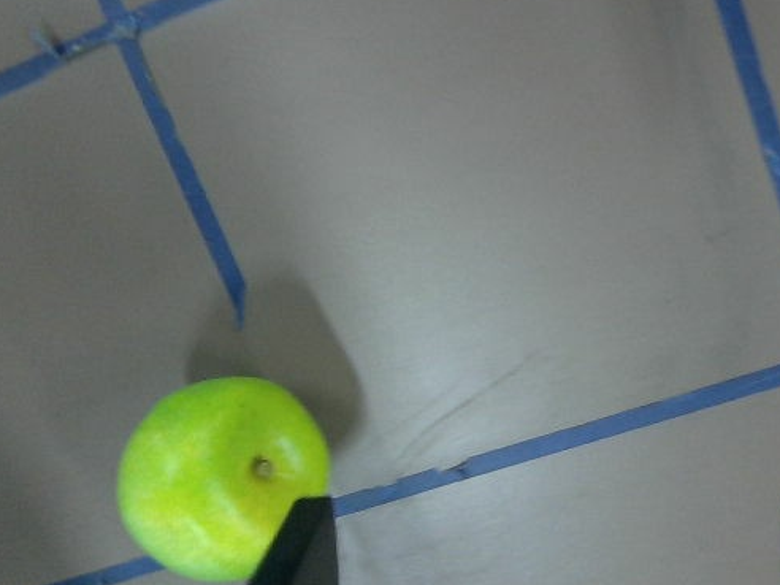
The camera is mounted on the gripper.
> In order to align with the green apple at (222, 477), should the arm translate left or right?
left
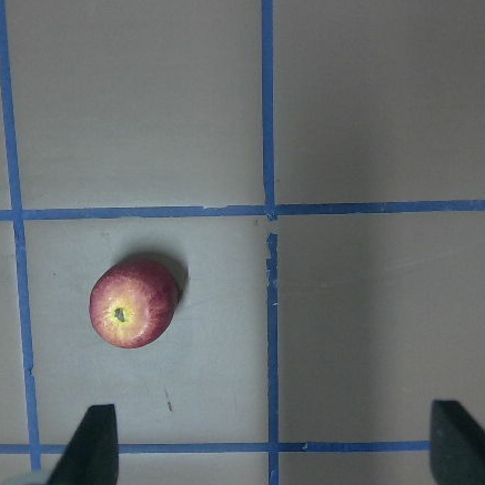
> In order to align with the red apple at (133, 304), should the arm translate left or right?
left
